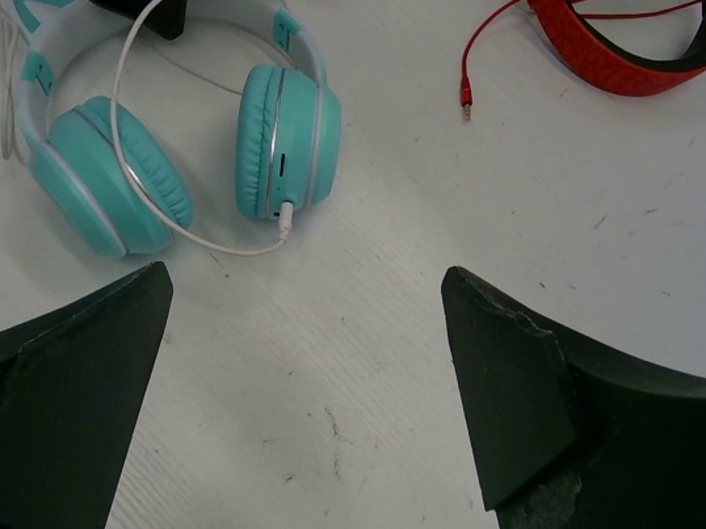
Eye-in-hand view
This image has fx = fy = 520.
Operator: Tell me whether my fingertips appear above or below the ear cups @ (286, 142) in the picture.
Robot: Below
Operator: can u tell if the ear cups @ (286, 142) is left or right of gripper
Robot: Left
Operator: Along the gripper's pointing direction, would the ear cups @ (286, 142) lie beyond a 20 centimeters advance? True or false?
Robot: False
